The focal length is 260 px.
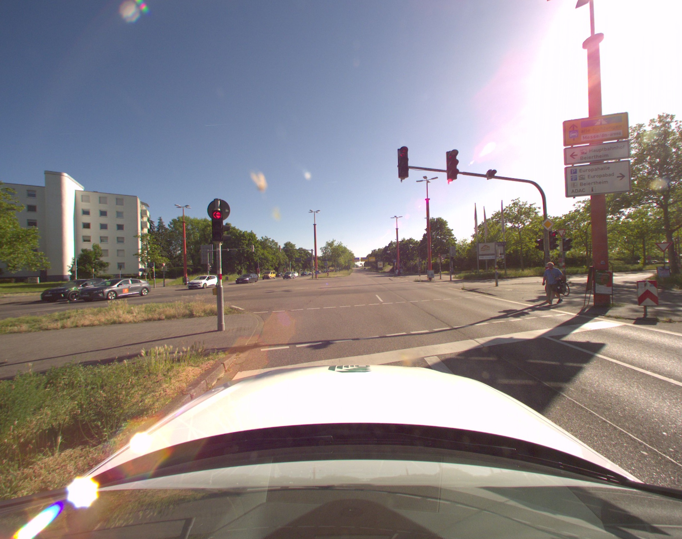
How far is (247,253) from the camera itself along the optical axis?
6422cm

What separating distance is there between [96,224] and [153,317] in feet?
213

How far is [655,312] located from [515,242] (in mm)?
32158

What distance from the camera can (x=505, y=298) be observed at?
41.3 feet

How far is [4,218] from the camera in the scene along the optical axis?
35.2 metres

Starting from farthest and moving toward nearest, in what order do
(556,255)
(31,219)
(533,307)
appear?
1. (556,255)
2. (31,219)
3. (533,307)

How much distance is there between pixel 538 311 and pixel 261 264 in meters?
73.4

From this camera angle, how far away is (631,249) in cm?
7143

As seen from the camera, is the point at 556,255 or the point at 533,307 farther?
the point at 556,255

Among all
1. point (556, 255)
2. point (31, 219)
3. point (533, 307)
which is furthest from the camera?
point (556, 255)

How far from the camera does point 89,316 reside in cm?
857

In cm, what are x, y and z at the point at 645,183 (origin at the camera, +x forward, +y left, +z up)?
(2188, -2566, 713)

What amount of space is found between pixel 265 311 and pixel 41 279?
6569cm

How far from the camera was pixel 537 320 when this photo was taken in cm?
741

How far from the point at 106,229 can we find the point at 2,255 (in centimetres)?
3010

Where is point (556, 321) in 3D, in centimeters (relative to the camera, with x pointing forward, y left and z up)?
(708, -586, -147)

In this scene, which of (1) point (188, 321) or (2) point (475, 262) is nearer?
(1) point (188, 321)

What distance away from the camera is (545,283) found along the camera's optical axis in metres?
10.9

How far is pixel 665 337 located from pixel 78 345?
42.3 ft

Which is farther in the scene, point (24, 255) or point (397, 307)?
point (24, 255)

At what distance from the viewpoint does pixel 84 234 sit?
52582mm

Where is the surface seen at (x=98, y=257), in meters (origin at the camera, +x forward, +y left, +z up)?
(45.29, 43.84, 1.88)

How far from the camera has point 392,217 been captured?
5544 cm
